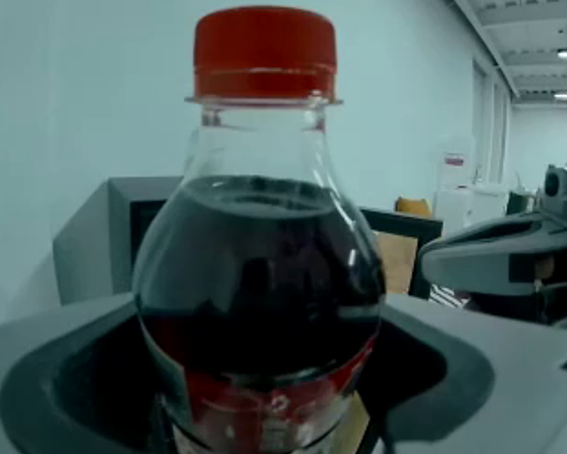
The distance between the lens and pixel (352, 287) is 0.10m.
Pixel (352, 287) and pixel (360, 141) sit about 1.52m from each other.
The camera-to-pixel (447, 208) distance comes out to 2.38m.
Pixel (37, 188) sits 0.55m from the camera.
